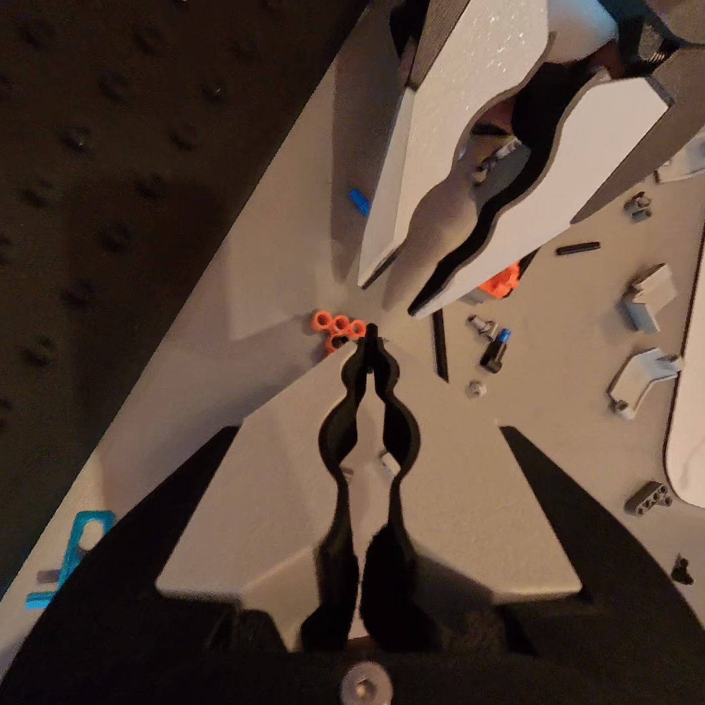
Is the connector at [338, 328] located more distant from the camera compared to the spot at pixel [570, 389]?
No.
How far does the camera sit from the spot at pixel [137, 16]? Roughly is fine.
Approximately 16 centimetres.
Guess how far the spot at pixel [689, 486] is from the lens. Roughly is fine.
Approximately 27 centimetres.
